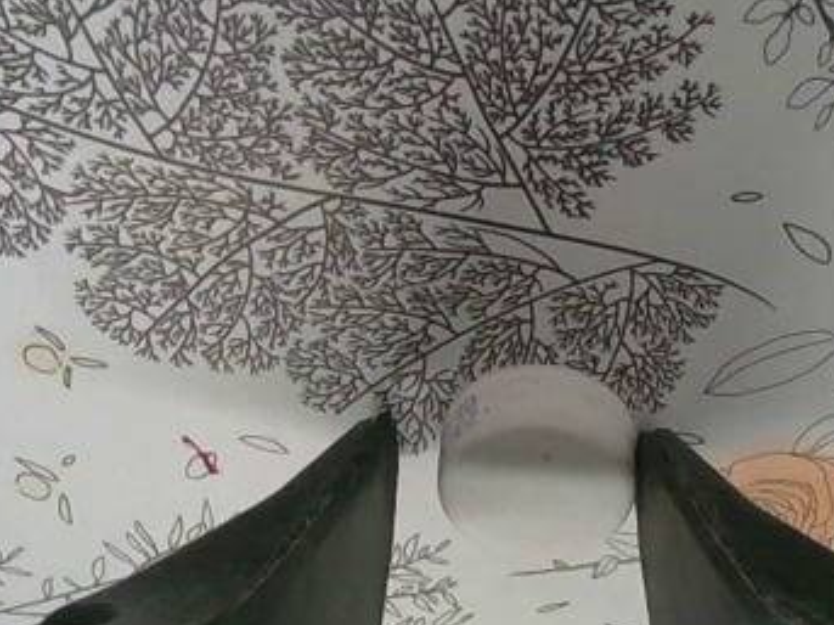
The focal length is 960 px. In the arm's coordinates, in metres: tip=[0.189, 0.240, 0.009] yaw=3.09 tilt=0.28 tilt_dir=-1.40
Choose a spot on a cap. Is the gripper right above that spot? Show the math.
Cap: at (536, 455)
Going straight down, the gripper lands at: (513, 445)
Error right in the image ≈ 0.004 m
Error up in the image ≈ 0.005 m
Image right, in the arm's axes = (cos(yaw), sin(yaw)) = (cos(3.09), sin(3.09)) = (-0.999, 0.052)
Image up, in the arm's axes = (-sin(yaw), cos(yaw)) = (-0.052, -0.999)
Move = error right × image right + error up × image up = 0.004 × (-0.999, 0.052) + 0.005 × (-0.052, -0.999) = (-0.004, -0.005) m
New position = tip + move = (0.189, 0.240) + (-0.004, -0.005) = (0.185, 0.235) m
Length of the move = √((-0.004)² + (-0.005)²) = 0.006 m
Lined up (within 0.02 m)? 0.006 < 0.02, so yes
